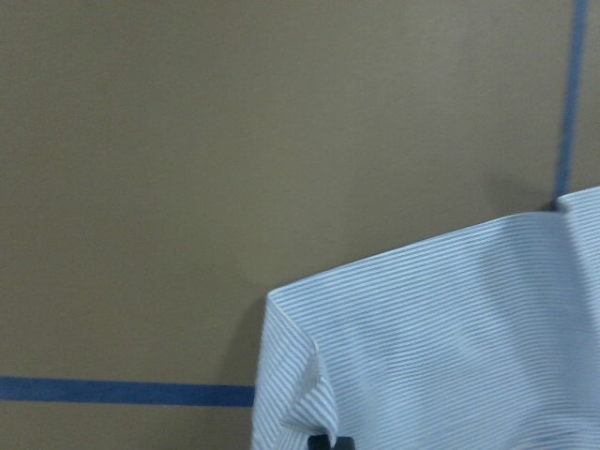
distance camera the point at (x=468, y=182)
(in centimetres)
The z-distance from the camera to the point at (x=468, y=182) is 22.7 cm.

Compute the norm of the vector from the point at (x=566, y=423) to the point at (x=391, y=137). (in centimetres)
The vector from the point at (x=566, y=423) to the point at (x=391, y=137) has a length of 17.8 cm.

is the point at (x=566, y=423) behind the point at (x=181, y=230) depth-wise
True or false?
true

